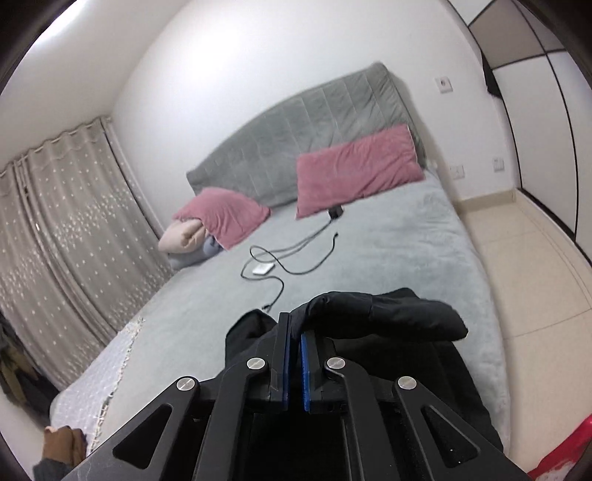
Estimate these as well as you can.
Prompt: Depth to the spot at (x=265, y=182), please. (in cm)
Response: 147.9 cm.

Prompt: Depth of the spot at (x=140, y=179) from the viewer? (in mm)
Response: 2163 mm.

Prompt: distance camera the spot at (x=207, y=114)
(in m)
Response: 1.462 m.

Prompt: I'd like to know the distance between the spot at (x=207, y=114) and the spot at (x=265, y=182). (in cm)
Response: 83.5 cm.

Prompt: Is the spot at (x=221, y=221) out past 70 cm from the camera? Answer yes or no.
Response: Yes.

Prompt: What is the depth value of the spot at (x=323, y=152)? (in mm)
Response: 1124 mm.

